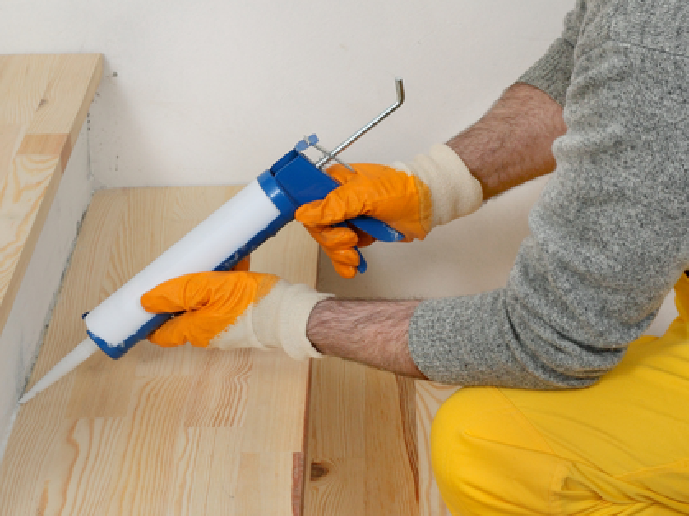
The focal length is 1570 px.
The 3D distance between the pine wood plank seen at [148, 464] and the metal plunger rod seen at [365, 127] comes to 0.48 m.
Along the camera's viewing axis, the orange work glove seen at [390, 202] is 1.99 m out.
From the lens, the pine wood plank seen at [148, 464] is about 1.86 m away.
